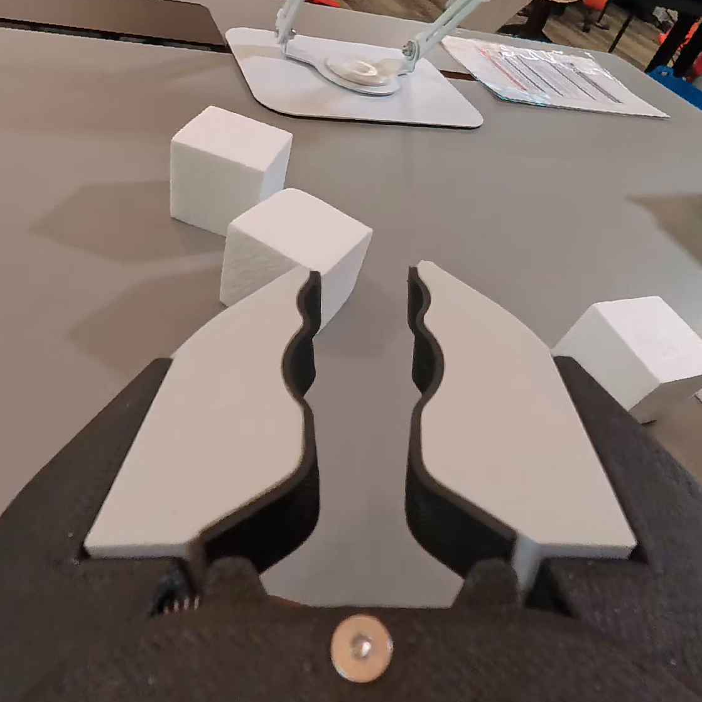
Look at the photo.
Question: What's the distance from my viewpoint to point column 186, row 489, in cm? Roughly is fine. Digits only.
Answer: 7

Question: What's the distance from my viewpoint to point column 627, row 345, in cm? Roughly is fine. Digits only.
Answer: 23

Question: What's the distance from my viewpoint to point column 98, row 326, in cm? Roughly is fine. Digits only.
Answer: 23

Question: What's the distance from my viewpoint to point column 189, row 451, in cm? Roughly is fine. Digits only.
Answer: 8

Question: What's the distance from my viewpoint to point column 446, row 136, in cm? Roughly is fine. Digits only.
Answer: 43

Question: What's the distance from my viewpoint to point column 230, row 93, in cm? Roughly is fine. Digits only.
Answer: 39

